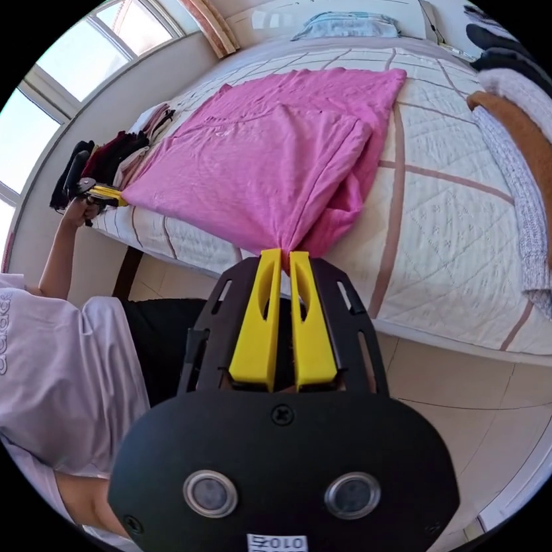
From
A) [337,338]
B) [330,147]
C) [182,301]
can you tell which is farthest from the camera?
[182,301]

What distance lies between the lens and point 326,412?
0.044 meters

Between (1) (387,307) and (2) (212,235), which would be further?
(2) (212,235)

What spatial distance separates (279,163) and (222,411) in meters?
0.234

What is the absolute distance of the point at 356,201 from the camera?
0.505 ft

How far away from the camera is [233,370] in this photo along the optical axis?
0.061 metres

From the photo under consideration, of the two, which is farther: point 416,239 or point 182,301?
point 182,301

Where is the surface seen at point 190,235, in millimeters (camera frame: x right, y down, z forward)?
(-135, -63, 272)

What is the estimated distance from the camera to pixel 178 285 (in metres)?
1.030

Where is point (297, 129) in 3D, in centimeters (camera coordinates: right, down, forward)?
(2.6, -19.7, 20.3)

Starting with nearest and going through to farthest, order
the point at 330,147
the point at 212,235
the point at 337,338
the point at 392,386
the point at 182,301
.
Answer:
the point at 337,338 → the point at 330,147 → the point at 212,235 → the point at 182,301 → the point at 392,386

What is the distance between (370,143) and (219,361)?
0.244 metres

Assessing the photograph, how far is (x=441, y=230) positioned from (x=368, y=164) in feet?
0.329

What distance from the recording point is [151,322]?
0.279 meters

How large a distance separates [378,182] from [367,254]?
3.10 inches

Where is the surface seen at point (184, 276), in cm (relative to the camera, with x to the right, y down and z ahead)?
(-54.2, -0.1, 103.1)

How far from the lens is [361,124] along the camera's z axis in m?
0.162

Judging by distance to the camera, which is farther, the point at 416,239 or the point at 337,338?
the point at 416,239

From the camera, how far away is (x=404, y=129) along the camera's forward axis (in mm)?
160

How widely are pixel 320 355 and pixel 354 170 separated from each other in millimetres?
183

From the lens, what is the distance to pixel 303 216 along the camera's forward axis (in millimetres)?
149

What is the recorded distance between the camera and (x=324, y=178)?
6.30 inches

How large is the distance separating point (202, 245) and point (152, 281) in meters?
1.179
